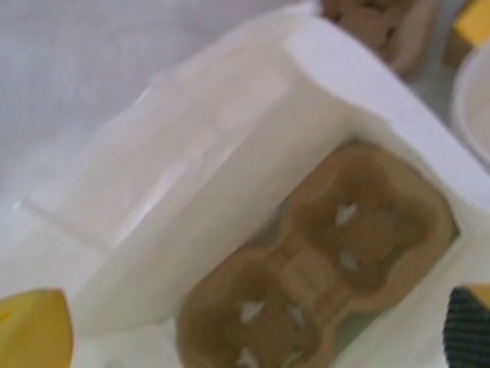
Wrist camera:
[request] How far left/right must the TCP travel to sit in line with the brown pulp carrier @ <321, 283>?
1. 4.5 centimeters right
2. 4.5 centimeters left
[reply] 1
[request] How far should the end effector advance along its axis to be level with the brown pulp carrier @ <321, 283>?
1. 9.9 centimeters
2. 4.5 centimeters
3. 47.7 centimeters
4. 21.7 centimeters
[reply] 4
